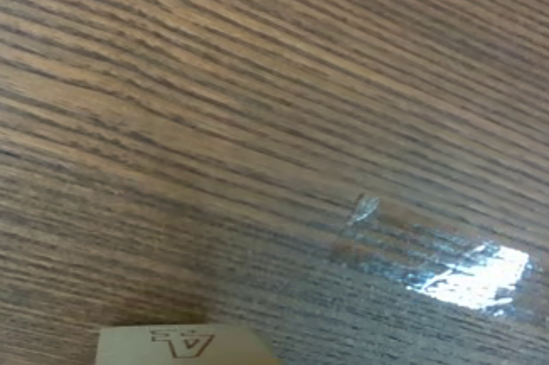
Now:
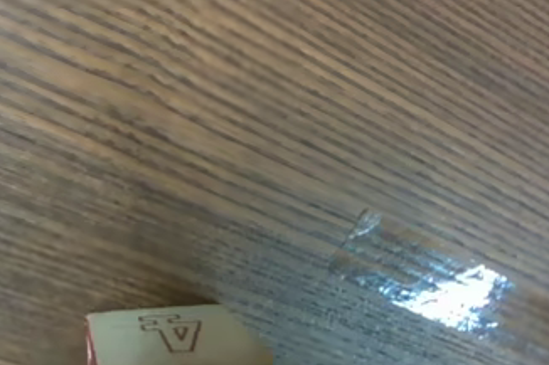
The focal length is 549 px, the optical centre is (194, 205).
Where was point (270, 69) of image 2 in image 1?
[250, 62]
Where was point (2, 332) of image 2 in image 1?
[7, 346]
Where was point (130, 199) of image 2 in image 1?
[121, 205]
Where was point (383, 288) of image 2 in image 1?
[388, 272]
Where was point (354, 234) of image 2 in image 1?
[353, 220]
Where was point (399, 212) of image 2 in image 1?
[397, 194]
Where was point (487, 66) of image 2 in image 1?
[475, 37]
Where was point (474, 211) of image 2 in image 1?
[475, 186]
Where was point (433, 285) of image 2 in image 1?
[440, 265]
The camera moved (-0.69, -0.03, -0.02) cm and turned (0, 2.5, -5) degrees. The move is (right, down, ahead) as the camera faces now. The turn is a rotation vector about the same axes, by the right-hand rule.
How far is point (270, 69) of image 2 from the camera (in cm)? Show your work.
In image 1: (250, 62)
Lens distortion: small
With the camera's turn undone = (250, 62) rotated by (0, -2.5, 5) degrees = (238, 67)
Disparity in x = 238 − 270 = -32 px
Pixels from centre = 238 − 194 = 44 px
Depth = (focal length × move right − pixels from centre × move ahead) / disparity = (549 × (-0.69) − 44 × (-0.02)) / (-32) = (-378.81 − (-0.88)) / (-32) = -377.93 / (-32) = 11.8 cm
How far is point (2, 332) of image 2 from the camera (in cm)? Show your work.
In image 1: (7, 346)
Lens distortion: small
With the camera's turn undone = (7, 346) rotated by (0, -2.5, 5) degrees = (-32, 330)
Disparity in x = -32 − 2 = -34 px
Pixels from centre = -32 − 194 = -226 px
Depth = (focal length × move right − pixels from centre × move ahead) / disparity = (549 × (-0.69) − (-226) × (-0.02)) / (-34) = (-378.81 − 4.52) / (-34) = -383.33 / (-34) = 11.3 cm
